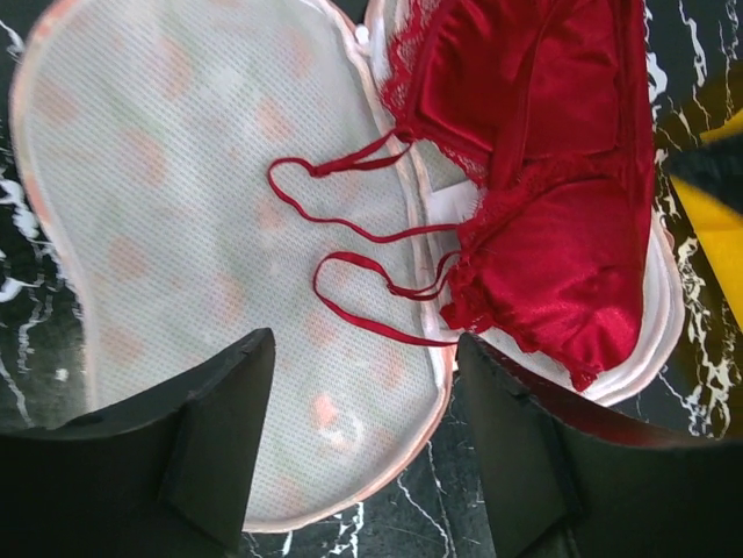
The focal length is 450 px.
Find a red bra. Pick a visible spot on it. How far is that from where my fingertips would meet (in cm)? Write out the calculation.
Where the fingertips would meet: pixel (367, 342), depth ≈ 14.9 cm
Red bra: pixel (527, 90), depth ≈ 24.8 cm
Forward = object depth − fingertip depth = 24.8 − 14.9 = 9.9 cm
Right of the fingertips ≈ 8.7 cm
Down from the fingertips ≈ -12.6 cm
Distance = √(forward² + right² + down²) = √(9.9² + 8.7² + (-12.6)²) = 18.2 cm
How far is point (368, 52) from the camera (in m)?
0.260
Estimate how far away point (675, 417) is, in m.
0.363
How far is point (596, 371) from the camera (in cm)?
27.8
